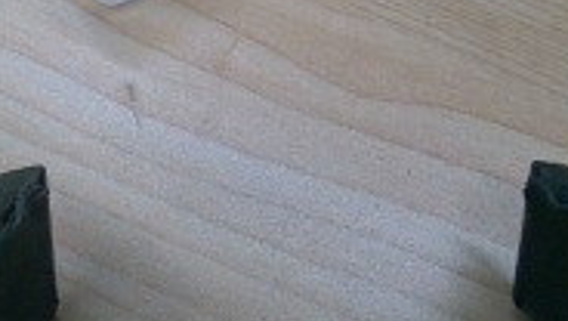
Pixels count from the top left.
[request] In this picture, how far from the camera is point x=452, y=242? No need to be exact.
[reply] About 11 centimeters.
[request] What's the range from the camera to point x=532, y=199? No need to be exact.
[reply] About 9 centimeters.
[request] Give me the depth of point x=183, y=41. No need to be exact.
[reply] About 13 centimeters.
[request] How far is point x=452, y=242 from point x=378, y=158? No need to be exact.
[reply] About 2 centimeters.
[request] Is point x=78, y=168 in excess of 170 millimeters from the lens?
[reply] No.
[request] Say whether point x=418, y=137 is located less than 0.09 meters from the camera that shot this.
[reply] No.
